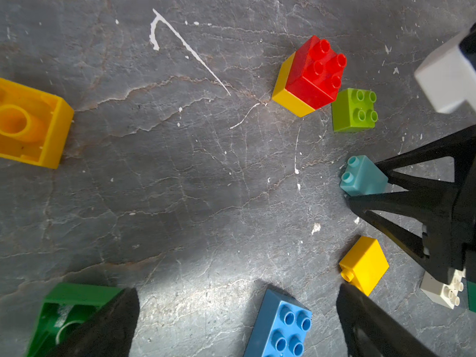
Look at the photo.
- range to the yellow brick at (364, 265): 18.6cm
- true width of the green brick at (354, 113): 3.6cm
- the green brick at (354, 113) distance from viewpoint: 18.1cm
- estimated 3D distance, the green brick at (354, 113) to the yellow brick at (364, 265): 12.4cm
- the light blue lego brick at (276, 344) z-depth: 13.9cm
